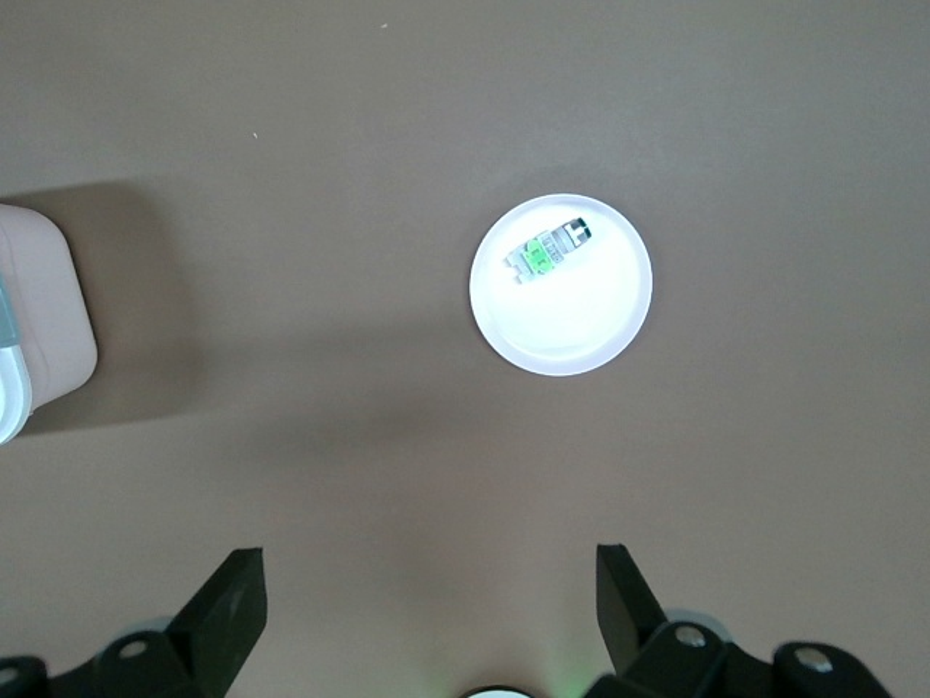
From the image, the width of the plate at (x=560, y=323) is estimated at 18.5 centimetres.
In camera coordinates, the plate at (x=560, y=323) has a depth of 59.4 centimetres.
